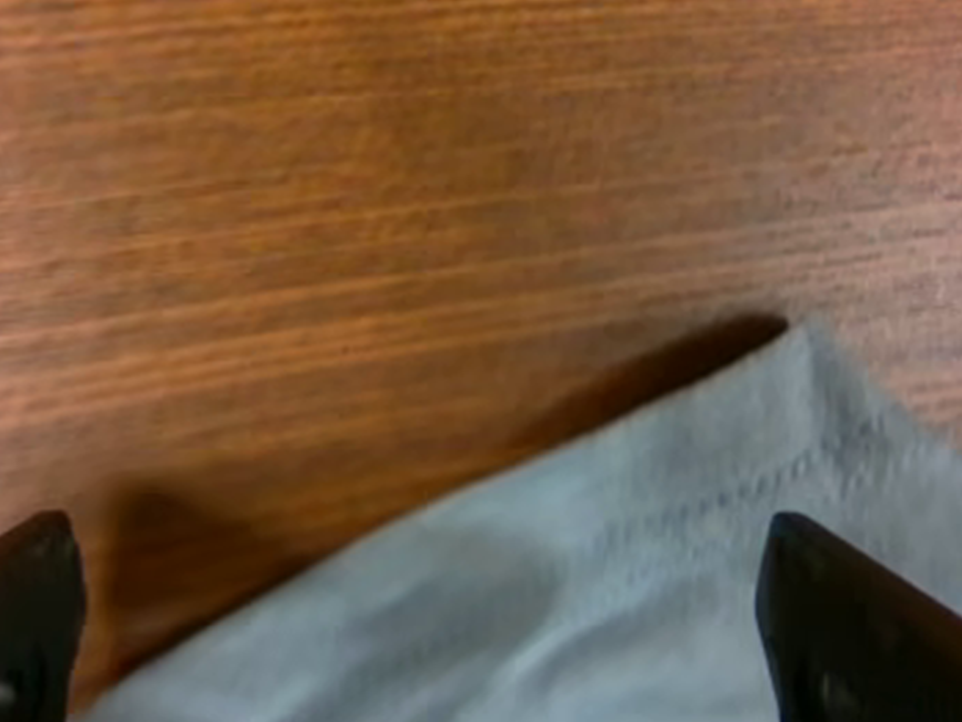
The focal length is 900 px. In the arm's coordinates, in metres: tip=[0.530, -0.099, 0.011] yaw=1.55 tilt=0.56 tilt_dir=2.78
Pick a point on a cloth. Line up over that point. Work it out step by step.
Cloth: pixel (541, 610)
Going straight down, the gripper lands at: (386, 512)
Gap right in the image ≈ 0.021 m
Gap up in the image ≈ -0.014 m
Image right, in the arm's axes = (cos(yaw), sin(yaw)) = (cos(1.55), sin(1.55)) = (0.021, 1.000)
Image up, in the arm's axes = (-sin(yaw), cos(yaw)) = (-1.000, 0.021)
Move = gap right · image right + gap up · image up = 0.021 · (0.021, 1.000) + (-0.014) · (-1.000, 0.021) = (0.014, 0.021) m
Target = tip + move = (0.530, -0.099) + (0.014, 0.021) = (0.544, -0.078) m
Length of the move = √(0.014² + 0.021²) = 0.025 m
Lined up before moving (within 0.02 m)? 0.025 ≥ 0.02, so no
